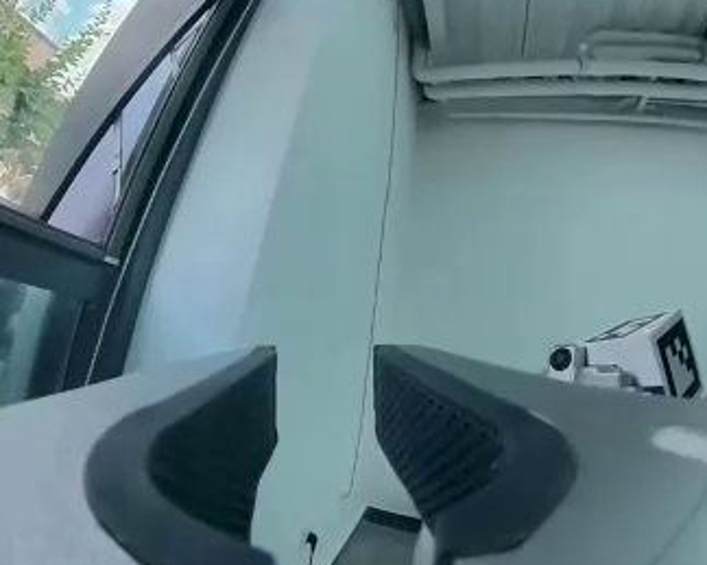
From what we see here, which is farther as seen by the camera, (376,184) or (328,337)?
(376,184)

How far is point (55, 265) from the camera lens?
40.4 cm

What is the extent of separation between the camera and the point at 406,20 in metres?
1.501

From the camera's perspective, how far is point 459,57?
1.779 m

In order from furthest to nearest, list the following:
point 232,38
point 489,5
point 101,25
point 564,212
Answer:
1. point 564,212
2. point 489,5
3. point 232,38
4. point 101,25

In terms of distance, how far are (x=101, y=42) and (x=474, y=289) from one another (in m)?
1.921

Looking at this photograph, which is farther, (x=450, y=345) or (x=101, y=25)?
(x=450, y=345)

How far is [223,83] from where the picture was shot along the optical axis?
59.2 cm

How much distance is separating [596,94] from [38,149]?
95.97 inches

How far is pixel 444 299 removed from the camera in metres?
1.877

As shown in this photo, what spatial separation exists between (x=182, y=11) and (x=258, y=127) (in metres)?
0.472

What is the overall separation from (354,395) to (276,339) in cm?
63.9

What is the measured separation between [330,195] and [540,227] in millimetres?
1547

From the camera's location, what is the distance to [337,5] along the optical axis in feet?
1.876

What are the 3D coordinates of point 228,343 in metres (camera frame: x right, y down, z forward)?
(-0.180, 0.095, 0.471)

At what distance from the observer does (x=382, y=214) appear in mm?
1211

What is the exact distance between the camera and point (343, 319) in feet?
3.017

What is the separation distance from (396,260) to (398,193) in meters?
0.309

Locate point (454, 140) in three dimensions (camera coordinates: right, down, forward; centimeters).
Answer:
(67.4, -88.0, 195.1)

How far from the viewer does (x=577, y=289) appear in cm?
170.2

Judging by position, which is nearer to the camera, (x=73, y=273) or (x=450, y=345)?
(x=73, y=273)

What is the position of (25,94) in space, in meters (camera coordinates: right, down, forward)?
(-0.651, -0.327, 0.390)

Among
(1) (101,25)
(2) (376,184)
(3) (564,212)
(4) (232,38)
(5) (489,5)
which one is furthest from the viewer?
(3) (564,212)
